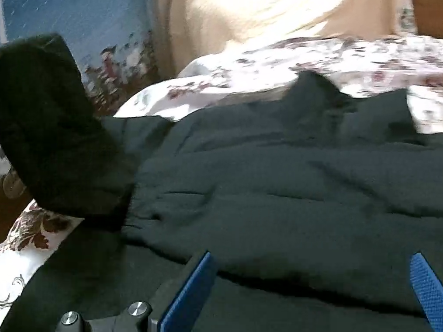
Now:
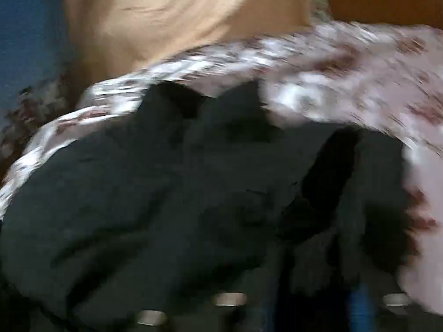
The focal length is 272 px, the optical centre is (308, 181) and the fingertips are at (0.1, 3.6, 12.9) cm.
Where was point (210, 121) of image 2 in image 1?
[373, 117]
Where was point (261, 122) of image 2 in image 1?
[411, 127]
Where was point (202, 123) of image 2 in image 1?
[363, 117]
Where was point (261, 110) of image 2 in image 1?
[410, 117]
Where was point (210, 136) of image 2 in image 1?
[373, 131]
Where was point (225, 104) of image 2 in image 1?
[386, 105]
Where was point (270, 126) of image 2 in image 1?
[416, 132]
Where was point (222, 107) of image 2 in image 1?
[385, 107]
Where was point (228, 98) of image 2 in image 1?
[388, 100]
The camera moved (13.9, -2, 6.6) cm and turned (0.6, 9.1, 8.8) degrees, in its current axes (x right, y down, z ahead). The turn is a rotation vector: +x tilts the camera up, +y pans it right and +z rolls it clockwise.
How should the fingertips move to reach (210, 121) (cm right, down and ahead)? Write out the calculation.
Match in image 1: (373, 117)
Lens distortion: too large to triangulate
Depth by eye ≈ 31.5 cm
Right of the camera ≈ -12.2 cm
Down from the camera ≈ -7.5 cm
From the fingertips = (right, down, depth) − fingertips = (-12.2, -7.5, 31.5) − (0.1, 3.6, 12.9) = (-12.3, -11.1, 18.6) cm
Between the fingers? no
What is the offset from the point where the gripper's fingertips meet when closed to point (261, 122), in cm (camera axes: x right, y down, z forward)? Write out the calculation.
Match in image 1: (411, 127)
Lens distortion: too large to triangulate
Depth by eye ≈ 32.4 cm
Right of the camera ≈ -5.9 cm
Down from the camera ≈ -7.2 cm
From the fingertips = (right, down, depth) − fingertips = (-5.9, -7.2, 32.4) − (0.1, 3.6, 12.9) = (-6.0, -10.8, 19.5) cm
Between the fingers? no
